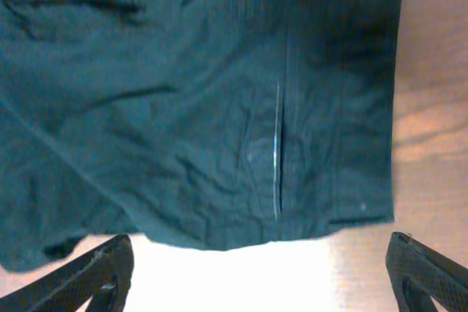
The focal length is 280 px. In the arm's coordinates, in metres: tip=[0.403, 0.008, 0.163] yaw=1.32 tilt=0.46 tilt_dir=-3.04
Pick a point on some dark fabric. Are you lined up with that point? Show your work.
Dark fabric: pixel (187, 124)
Spot straight below the gripper: (289, 193)
Offset right in the picture ≈ -0.092 m
Offset up in the picture ≈ 0.063 m
Picture right, in the arm's axes = (cos(yaw), sin(yaw)) = (cos(1.32), sin(1.32)) = (0.248, 0.969)
Picture up, in the arm's axes = (-sin(yaw), cos(yaw)) = (-0.969, 0.248)
Move = offset right × picture right + offset up × picture up = -0.092 × (0.248, 0.969) + 0.063 × (-0.969, 0.248) = (-0.084, -0.074) m
Target = tip + move = (0.403, 0.008) + (-0.084, -0.074) = (0.319, -0.066) m
Length of the move = √((-0.084)² + (-0.074)²) = 0.112 m
Lined up (within 0.02 m)? 0.112 ≥ 0.02, so no
